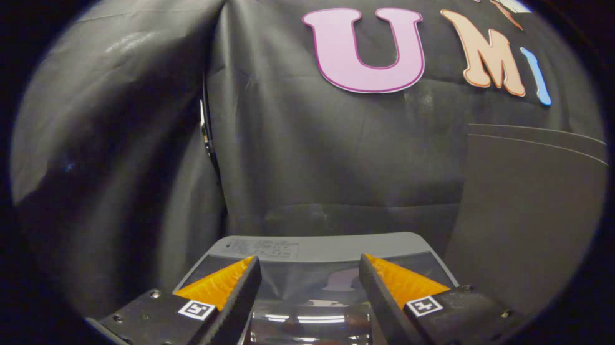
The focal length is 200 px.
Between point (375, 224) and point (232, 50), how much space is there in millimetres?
604

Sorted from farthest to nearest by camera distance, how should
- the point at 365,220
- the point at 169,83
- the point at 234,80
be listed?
the point at 365,220 → the point at 234,80 → the point at 169,83

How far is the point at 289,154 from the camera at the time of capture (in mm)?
463

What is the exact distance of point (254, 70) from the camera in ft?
1.380

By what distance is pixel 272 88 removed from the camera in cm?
43.3

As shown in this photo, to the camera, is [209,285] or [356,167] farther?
[356,167]

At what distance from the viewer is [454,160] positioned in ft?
1.294

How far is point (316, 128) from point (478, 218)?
37.1cm

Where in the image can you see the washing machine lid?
(309, 311)

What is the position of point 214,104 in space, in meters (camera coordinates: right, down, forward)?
(-0.206, -0.171, 0.395)

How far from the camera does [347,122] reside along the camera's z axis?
42.7 centimetres

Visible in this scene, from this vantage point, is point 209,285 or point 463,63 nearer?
point 209,285

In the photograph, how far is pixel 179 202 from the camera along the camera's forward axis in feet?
1.162

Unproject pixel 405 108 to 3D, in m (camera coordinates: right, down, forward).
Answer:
(0.213, -0.163, 0.393)

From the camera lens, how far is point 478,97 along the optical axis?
0.342 metres

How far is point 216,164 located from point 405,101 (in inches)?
17.69

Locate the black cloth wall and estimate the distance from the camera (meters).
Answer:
(340,155), 0.448 meters

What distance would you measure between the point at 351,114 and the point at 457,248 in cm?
36.7

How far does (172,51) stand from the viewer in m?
0.270
